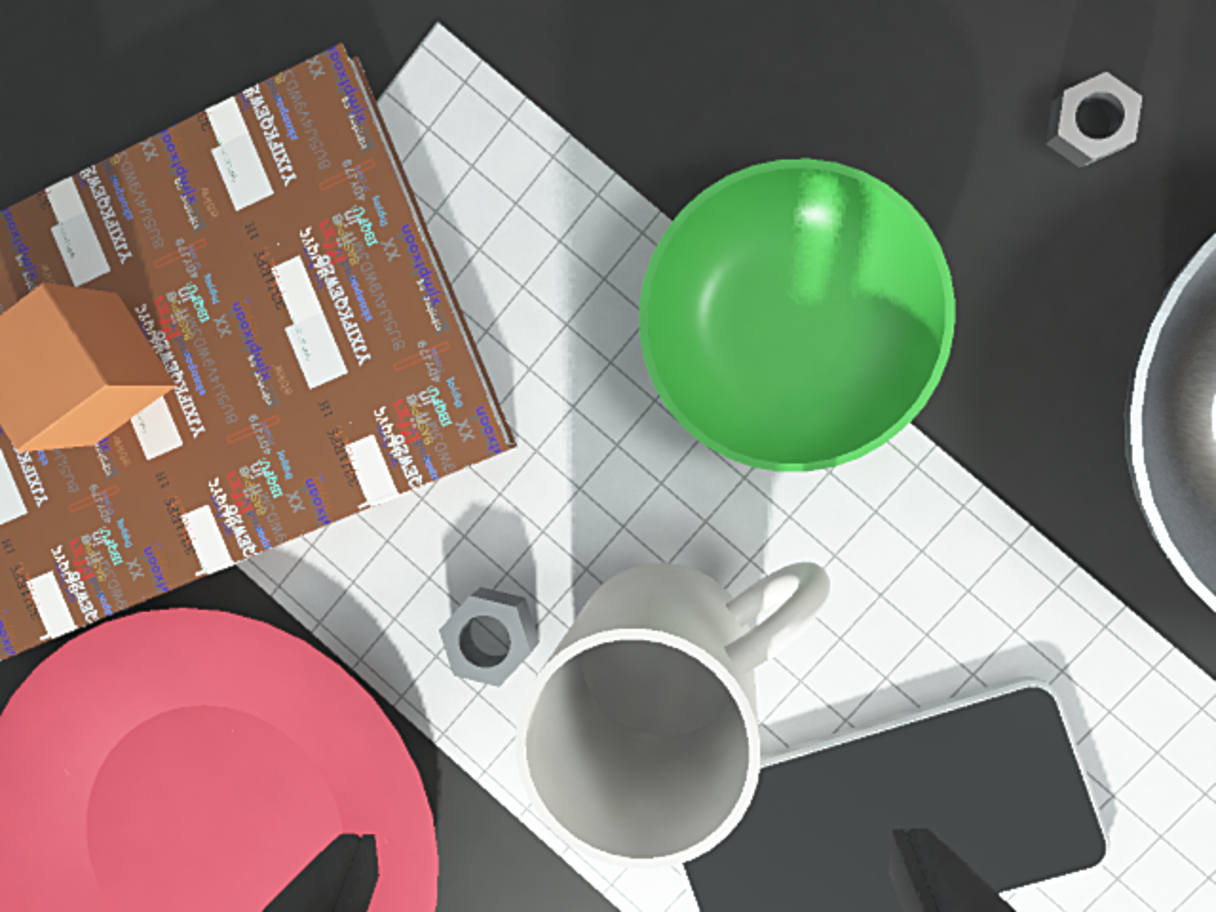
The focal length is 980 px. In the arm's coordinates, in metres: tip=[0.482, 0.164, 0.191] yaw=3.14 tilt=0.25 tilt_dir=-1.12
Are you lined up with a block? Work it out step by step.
Block: pixel (73, 367)
Going straight down, the gripper lands at: (696, 559)
Error right in the image ~ -0.214 m
Error up in the image ~ 0.078 m
Image right, in the arm's axes = (cos(yaw), sin(yaw)) = (cos(3.14), sin(3.14)) = (-1.000, 0.002)
Image up, in the arm's axes = (-sin(yaw), cos(yaw)) = (-0.002, -1.000)
Move = error right * image right + error up * image up = -0.214 * (-1.000, 0.002) + 0.078 * (-0.002, -1.000) = (0.214, -0.078) m
New position = tip + move = (0.482, 0.164) + (0.214, -0.078) = (0.696, 0.086) m
Length of the move = sqrt(0.214**2 + (-0.078)**2) = 0.228 m
Lined up (within 0.02 m)? 0.228 >= 0.02, so no
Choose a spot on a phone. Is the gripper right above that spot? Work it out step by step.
Phone: pixel (907, 774)
Going straight down, the gripper lands at: (696, 559)
Error right in the image ~ 0.078 m
Error up in the image ~ -0.079 m
Image right, in the arm's axes = (cos(yaw), sin(yaw)) = (cos(3.14), sin(3.14)) = (-1.000, 0.002)
Image up, in the arm's axes = (-sin(yaw), cos(yaw)) = (-0.002, -1.000)
Move = error right * image right + error up * image up = 0.078 * (-1.000, 0.002) + (-0.079) * (-0.002, -1.000) = (-0.078, 0.079) m
New position = tip + move = (0.482, 0.164) + (-0.078, 0.079) = (0.404, 0.243) m
Length of the move = sqrt((-0.078)**2 + 0.079**2) = 0.111 m
Lined up (within 0.02 m)? 0.111 >= 0.02, so no
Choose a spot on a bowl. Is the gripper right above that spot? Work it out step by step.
Bowl: pixel (797, 316)
Going straight down, the gripper lands at: (696, 559)
Error right in the image ~ 0.039 m
Error up in the image ~ 0.092 m
Image right, in the arm's axes = (cos(yaw), sin(yaw)) = (cos(3.14), sin(3.14)) = (-1.000, 0.002)
Image up, in the arm's axes = (-sin(yaw), cos(yaw)) = (-0.002, -1.000)
Move = error right * image right + error up * image up = 0.039 * (-1.000, 0.002) + 0.092 * (-0.002, -1.000) = (-0.039, -0.092) m
New position = tip + move = (0.482, 0.164) + (-0.039, -0.092) = (0.443, 0.072) m
Length of the move = sqrt((-0.039)**2 + (-0.092)**2) = 0.100 m
Lined up (within 0.02 m)? 0.100 >= 0.02, so no
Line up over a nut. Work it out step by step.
Nut: pixel (464, 646)
Going straight down, the gripper lands at: (696, 559)
Error right in the image ~ -0.089 m
Error up in the image ~ -0.032 m
Image right, in the arm's axes = (cos(yaw), sin(yaw)) = (cos(3.14), sin(3.14)) = (-1.000, 0.002)
Image up, in the arm's axes = (-sin(yaw), cos(yaw)) = (-0.002, -1.000)
Move = error right * image right + error up * image up = -0.089 * (-1.000, 0.002) + (-0.032) * (-0.002, -1.000) = (0.089, 0.032) m
New position = tip + move = (0.482, 0.164) + (0.089, 0.032) = (0.571, 0.196) m
Length of the move = sqrt(0.089**2 + 0.032**2) = 0.095 m
Lined up to begin with (within 0.02 m)? 0.095 >= 0.02, so no
